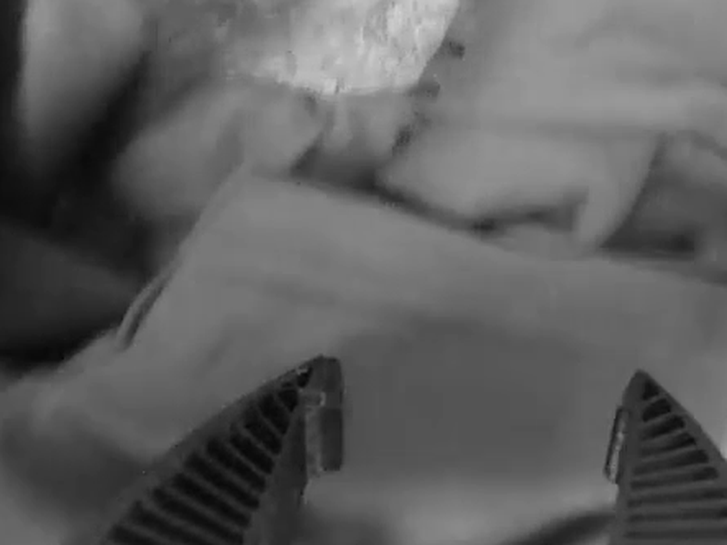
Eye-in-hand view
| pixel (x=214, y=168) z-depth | 5.8 in |
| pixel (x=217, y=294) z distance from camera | 5.3 in |
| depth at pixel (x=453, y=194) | 5.4 in |
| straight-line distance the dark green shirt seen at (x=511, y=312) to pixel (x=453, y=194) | 1.0 in |
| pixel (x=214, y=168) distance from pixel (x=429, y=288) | 1.9 in |
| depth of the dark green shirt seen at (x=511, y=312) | 5.5 in |
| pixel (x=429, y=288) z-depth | 5.4 in |
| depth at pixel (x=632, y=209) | 5.5 in |
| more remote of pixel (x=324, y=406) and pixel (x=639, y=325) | Pixel (x=639, y=325) |
